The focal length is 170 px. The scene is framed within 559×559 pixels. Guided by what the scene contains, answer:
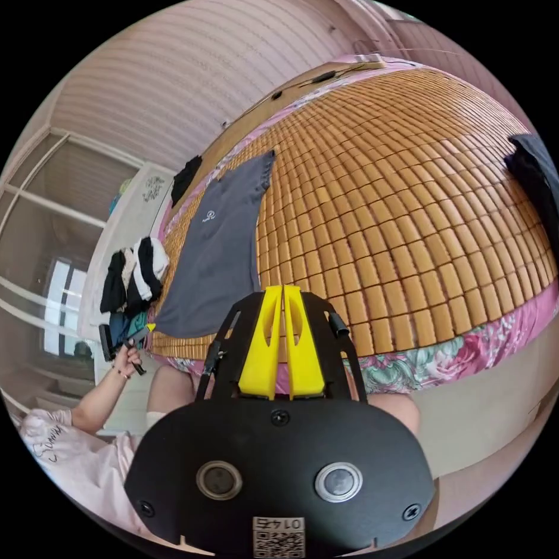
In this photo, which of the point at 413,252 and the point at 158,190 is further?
the point at 158,190

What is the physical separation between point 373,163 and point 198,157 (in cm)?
185.2

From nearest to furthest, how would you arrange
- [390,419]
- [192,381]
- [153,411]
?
[390,419] < [153,411] < [192,381]

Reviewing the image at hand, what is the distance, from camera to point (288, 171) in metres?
0.379

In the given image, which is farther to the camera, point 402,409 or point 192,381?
point 192,381

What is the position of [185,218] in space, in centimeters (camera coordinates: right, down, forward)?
(-56.3, -37.1, 88.1)

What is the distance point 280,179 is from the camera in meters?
0.387

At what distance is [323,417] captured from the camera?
0.136 ft

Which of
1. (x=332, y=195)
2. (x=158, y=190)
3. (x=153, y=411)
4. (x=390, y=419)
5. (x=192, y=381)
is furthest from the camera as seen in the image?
(x=158, y=190)

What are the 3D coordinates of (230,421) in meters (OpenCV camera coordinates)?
(-0.016, 0.045, 0.040)

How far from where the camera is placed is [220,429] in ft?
0.123

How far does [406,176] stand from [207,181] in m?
1.014

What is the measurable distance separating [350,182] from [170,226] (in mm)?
1353

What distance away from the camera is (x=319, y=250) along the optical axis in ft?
0.857

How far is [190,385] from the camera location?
1.803 feet

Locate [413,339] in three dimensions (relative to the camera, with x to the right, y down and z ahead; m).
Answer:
(0.156, 0.068, 0.151)

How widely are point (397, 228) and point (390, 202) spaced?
4.5cm

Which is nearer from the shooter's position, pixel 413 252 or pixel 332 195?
pixel 413 252

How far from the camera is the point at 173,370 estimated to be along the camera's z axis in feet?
1.801

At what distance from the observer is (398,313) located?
0.555ft

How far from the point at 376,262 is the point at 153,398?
2.497 feet

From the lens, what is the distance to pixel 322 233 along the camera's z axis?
0.265 meters

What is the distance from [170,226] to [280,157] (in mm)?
1158
